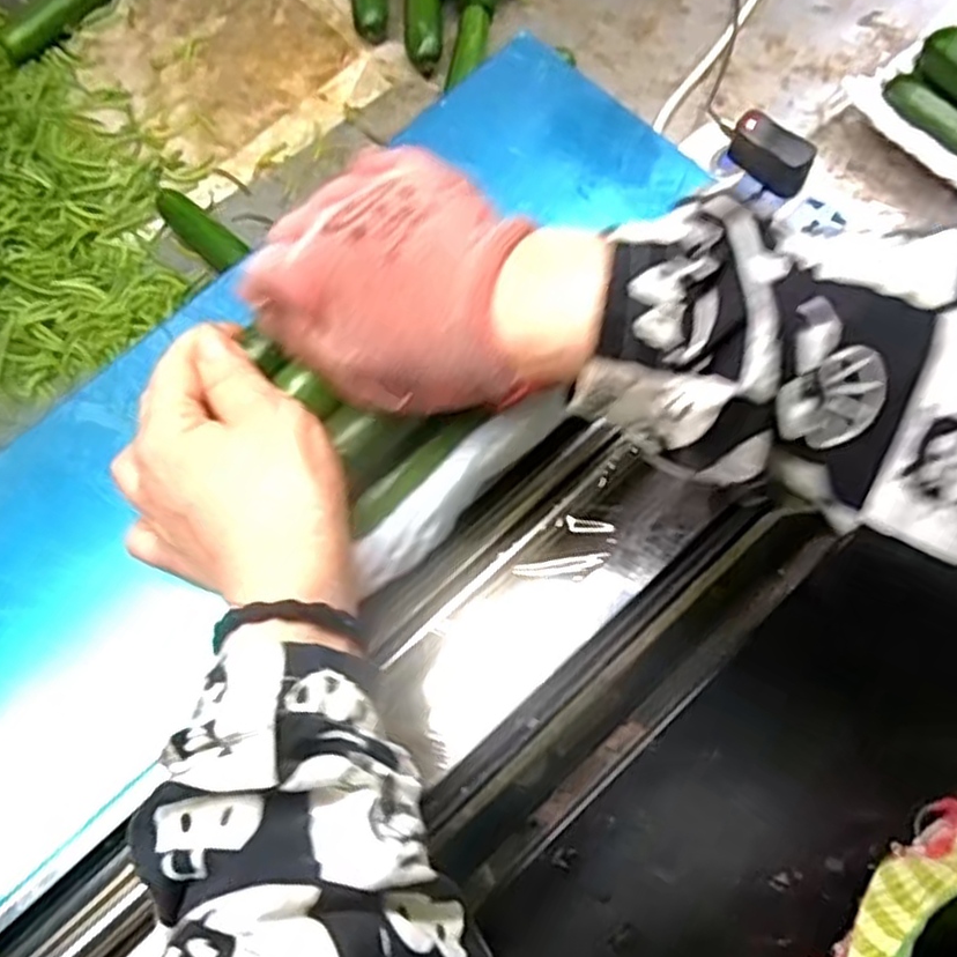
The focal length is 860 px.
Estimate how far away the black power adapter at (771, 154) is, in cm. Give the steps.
Edges: (731, 130), (806, 178)
True size ≈ 5.9 cm
Size in the image = √((806 - 731)² + (178 - 130)²) = 89 px
Depth = focal length × true size / size in the image = 860 × 5.9 / 89 = 57.0 cm
